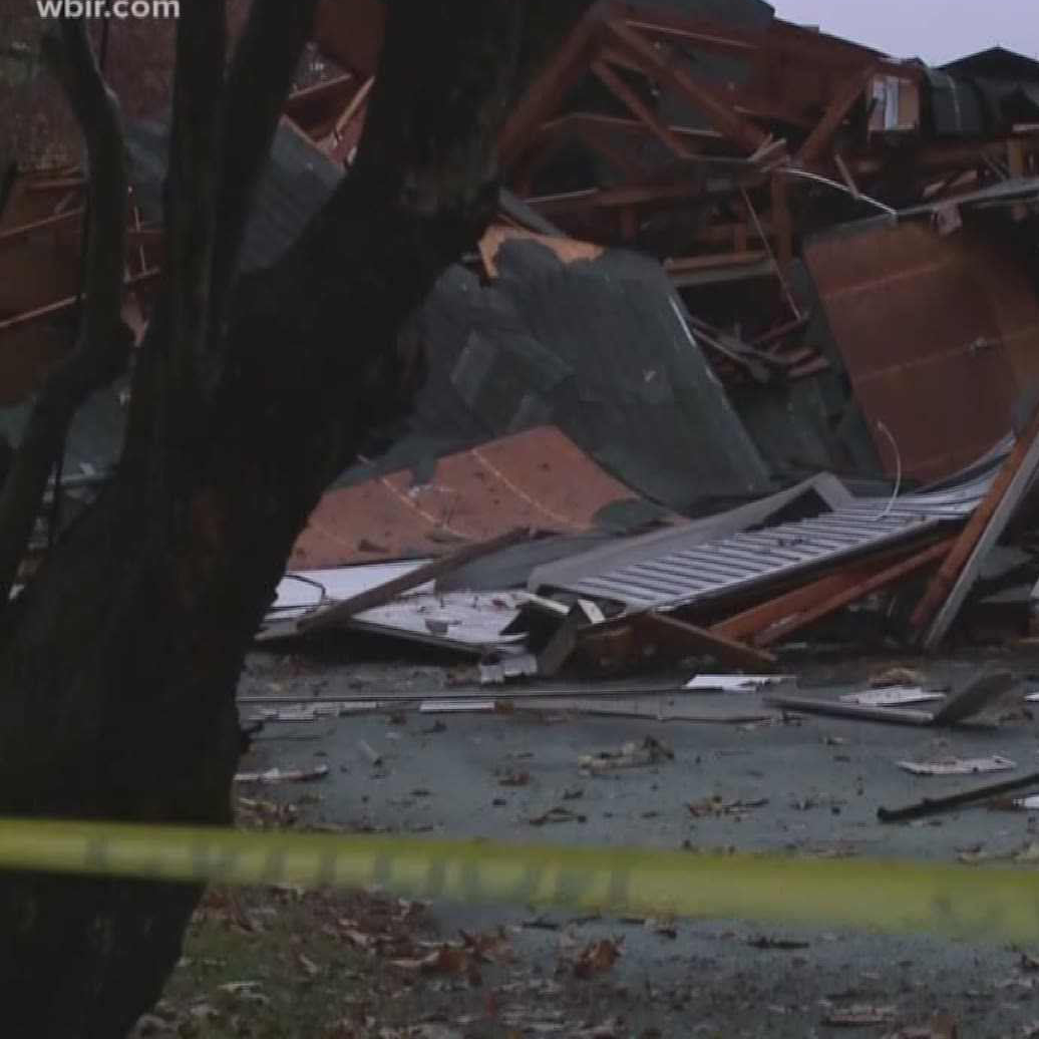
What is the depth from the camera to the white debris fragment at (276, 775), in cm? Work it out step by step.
Edge pixels: (234, 779), (328, 772)
Actual size across the view ≈ 40.2 cm
Apparent size = √((328 − 234)² + (779 − 772)²) = 94 px
Focal length ≈ 4370 px
Depth = focal length × actual size / apparent size = 4370 × 40.2 / 94 = 1868.9 cm
